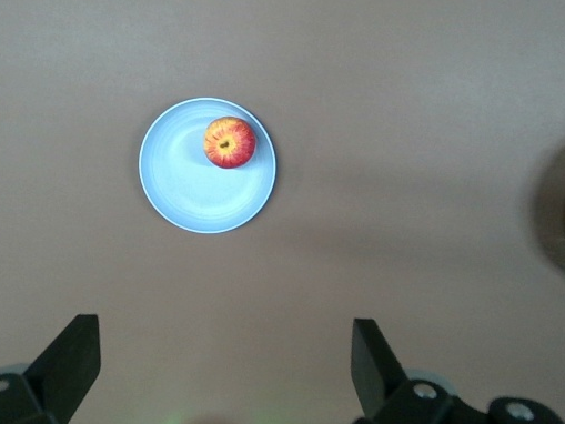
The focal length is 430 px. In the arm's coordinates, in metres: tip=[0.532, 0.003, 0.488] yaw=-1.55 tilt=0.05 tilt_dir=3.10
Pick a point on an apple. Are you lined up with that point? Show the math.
Apple: pixel (228, 142)
Where the gripper would land: (247, 177)
Offset right in the picture ≈ -0.025 m
Offset up in the picture ≈ 0.056 m
Picture right, in the arm's axes = (cos(yaw), sin(yaw)) = (cos(-1.55), sin(-1.55)) = (0.021, -1.000)
Picture up, in the arm's axes = (-sin(yaw), cos(yaw)) = (1.000, 0.021)
Move = offset right × picture right + offset up × picture up = -0.025 × (0.021, -1.000) + 0.056 × (1.000, 0.021) = (0.055, 0.026) m
Goal = tip + move = (0.532, 0.003) + (0.055, 0.026) = (0.587, 0.029) m
Length of the move = √(0.055² + 0.026²) = 0.061 m
Lined up (within 0.02 m)? 0.061 ≥ 0.02, so no
